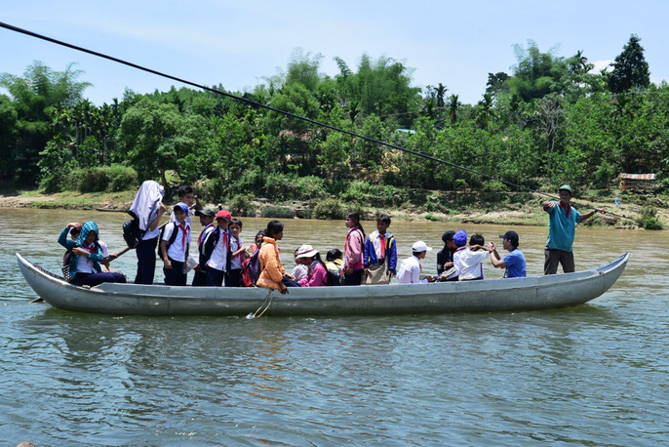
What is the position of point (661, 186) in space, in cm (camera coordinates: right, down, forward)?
(2224, -249, 4288)

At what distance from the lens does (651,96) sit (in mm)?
51250

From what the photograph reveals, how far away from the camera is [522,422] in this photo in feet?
17.9

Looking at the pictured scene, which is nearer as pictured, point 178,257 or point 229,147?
point 178,257

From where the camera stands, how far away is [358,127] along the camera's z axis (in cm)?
5659

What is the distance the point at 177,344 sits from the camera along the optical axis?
7781 mm

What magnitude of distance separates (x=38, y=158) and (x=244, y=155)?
22043 mm

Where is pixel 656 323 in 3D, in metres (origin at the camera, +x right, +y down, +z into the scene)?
(4.96, 1.54, 9.70)

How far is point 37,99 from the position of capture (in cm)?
6306

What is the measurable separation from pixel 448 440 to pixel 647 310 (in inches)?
287

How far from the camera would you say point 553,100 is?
54.4 metres

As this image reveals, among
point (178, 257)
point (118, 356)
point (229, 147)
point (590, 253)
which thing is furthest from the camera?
point (229, 147)

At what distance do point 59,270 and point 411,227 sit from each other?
2397 cm

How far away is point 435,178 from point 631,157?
1422 centimetres

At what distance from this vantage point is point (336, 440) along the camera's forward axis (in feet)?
16.4

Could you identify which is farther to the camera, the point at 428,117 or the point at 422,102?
the point at 422,102

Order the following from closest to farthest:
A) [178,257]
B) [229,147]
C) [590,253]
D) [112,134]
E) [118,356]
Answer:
1. [118,356]
2. [178,257]
3. [590,253]
4. [229,147]
5. [112,134]

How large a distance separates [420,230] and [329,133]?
818 inches

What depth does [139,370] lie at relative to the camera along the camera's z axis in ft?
22.0

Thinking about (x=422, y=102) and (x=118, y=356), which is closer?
(x=118, y=356)

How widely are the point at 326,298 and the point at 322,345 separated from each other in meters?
1.39

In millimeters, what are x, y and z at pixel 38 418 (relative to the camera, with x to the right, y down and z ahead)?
(-2480, 1630, 5285)

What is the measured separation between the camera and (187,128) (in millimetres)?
51781
